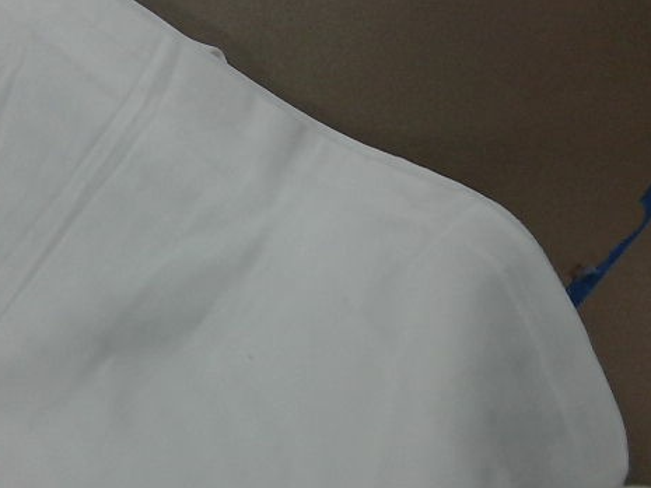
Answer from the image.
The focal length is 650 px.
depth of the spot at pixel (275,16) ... 39 cm
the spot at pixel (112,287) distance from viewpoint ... 33 cm
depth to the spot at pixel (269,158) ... 34 cm
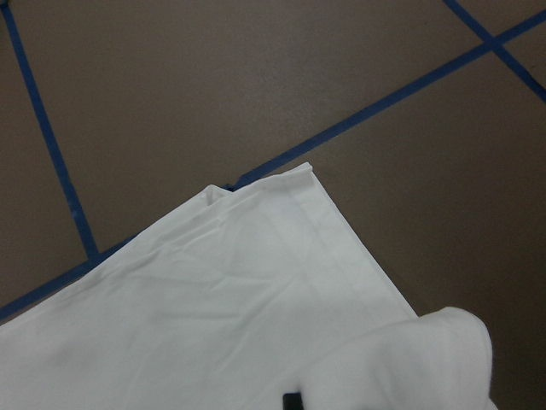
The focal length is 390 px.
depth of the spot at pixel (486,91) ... 34 cm
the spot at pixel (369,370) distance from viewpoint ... 22 cm
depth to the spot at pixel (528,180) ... 30 cm
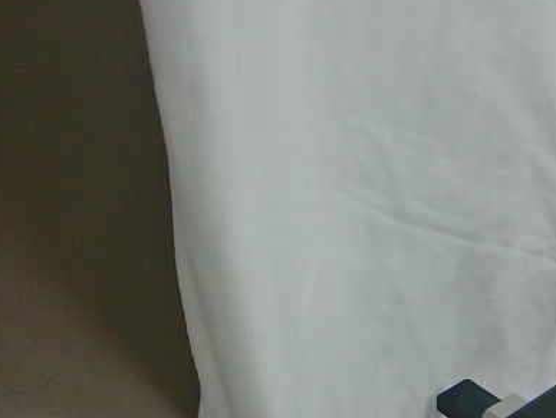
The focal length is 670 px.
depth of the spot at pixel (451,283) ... 33 cm
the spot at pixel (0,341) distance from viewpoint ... 20 cm
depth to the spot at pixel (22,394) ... 21 cm
